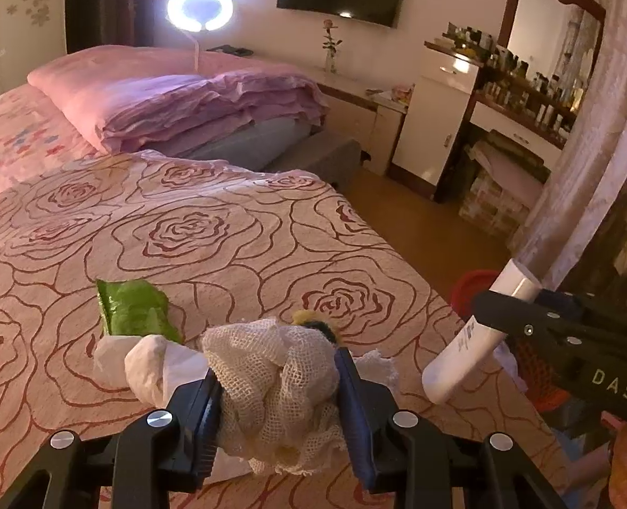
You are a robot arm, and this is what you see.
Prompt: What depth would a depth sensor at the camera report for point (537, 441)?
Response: 188mm

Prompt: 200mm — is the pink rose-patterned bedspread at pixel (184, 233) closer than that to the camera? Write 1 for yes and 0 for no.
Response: 0

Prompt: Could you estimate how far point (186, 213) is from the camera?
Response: 304mm

